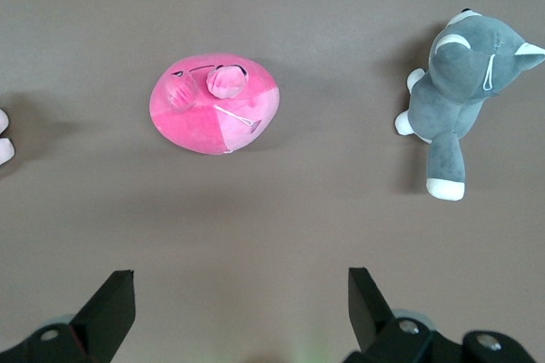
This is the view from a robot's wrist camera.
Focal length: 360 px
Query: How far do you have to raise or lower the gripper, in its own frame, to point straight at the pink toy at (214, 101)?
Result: 8 cm up.
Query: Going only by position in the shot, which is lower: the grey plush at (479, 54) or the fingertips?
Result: The fingertips.
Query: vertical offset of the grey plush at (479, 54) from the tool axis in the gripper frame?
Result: 14 cm up.
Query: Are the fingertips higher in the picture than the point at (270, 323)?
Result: Yes.
